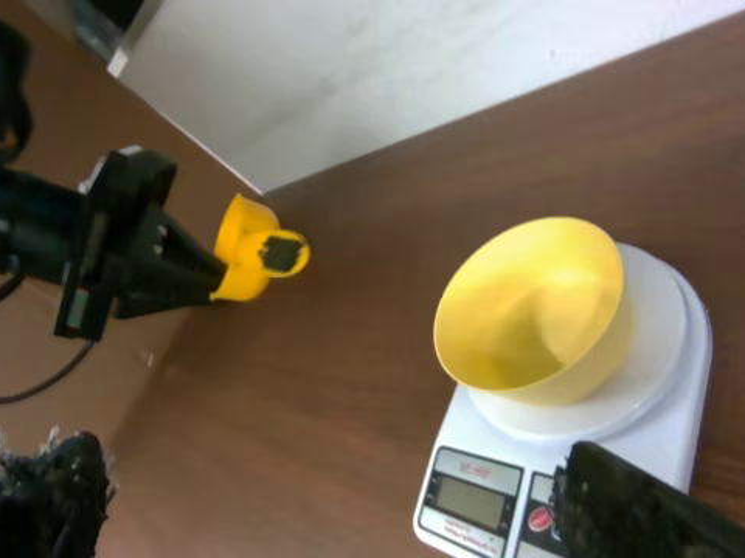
Lateral offset direction of the white scale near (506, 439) relative to the TCP: left or right?
Answer:
Right!
Fingertips to the pale yellow bowl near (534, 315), what's the distance?
Answer:
approx 10.8 inches
How far does the hand need to go straight ahead to be even with the white scale?
Answer:
About 6.9 inches.
